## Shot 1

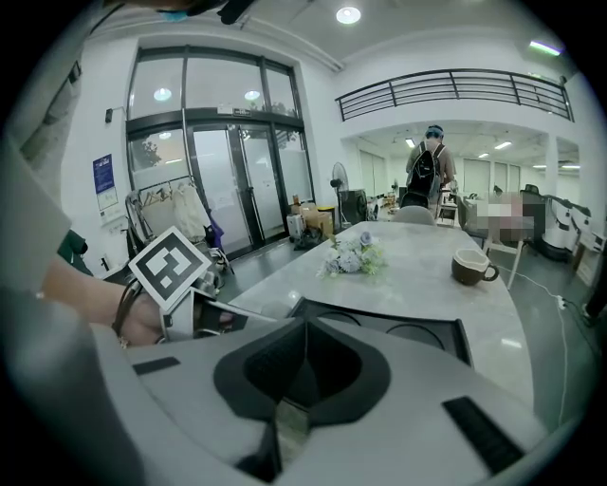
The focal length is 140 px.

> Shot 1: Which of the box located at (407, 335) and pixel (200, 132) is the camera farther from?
pixel (200, 132)
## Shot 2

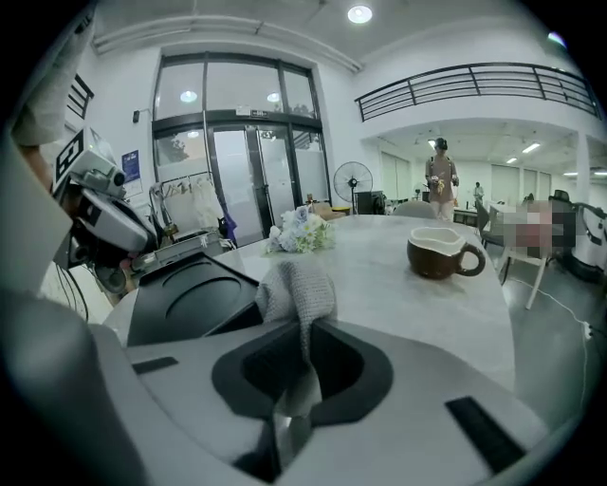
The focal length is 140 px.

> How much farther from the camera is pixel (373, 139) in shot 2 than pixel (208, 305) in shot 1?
3.02 m
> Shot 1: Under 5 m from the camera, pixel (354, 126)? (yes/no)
yes
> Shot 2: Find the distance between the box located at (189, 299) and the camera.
0.12 m
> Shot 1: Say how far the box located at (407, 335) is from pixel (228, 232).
2.68 m
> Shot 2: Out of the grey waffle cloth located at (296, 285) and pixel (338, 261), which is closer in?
the grey waffle cloth located at (296, 285)
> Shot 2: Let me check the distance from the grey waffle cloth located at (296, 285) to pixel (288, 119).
3.55 m
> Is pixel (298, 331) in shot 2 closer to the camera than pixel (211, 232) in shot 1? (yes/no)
yes
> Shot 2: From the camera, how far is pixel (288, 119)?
2.38 m
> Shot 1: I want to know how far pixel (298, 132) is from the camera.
2.84 m
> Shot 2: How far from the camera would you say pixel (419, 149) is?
3.45 m
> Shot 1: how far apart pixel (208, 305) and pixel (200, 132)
2.90 m
